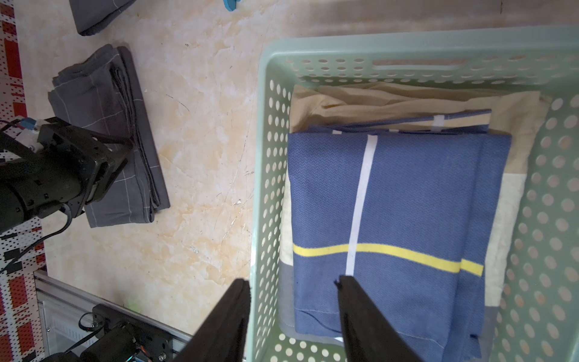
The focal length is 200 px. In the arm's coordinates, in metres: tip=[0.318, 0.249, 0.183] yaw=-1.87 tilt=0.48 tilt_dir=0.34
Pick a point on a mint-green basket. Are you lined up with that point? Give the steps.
Mint-green basket: at (511, 58)
Where the gripper would land: (321, 227)
Error right in the picture ≈ 0.129 m
Error up in the picture ≈ 0.126 m
Picture right, in the arm's axes = (cos(yaw), sin(yaw)) = (cos(-1.87), sin(-1.87)) = (-0.295, -0.956)
Picture up, in the arm's axes = (-sin(yaw), cos(yaw)) = (0.956, -0.295)
Move = error right · picture right + error up · picture up = 0.129 · (-0.295, -0.956) + 0.126 · (0.956, -0.295) = (0.082, -0.160) m
Goal = tip + move = (0.318, 0.249) + (0.082, -0.160) = (0.400, 0.089) m
Length of the move = √(0.082² + (-0.160)²) = 0.180 m
Lined up (within 0.02 m)? 0.180 ≥ 0.02, so no
